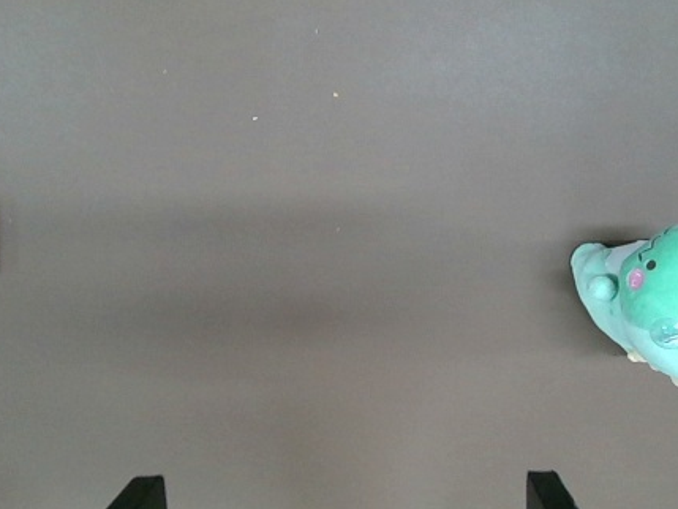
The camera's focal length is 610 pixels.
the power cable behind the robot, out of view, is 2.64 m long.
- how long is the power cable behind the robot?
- the power cable is 2.64 m long.
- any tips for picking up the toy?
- grip it gently around the body
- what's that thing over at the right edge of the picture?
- a green toy animal with pink cheeks
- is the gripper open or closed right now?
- it's open
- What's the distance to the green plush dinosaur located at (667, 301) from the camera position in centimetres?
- About 44.9 cm
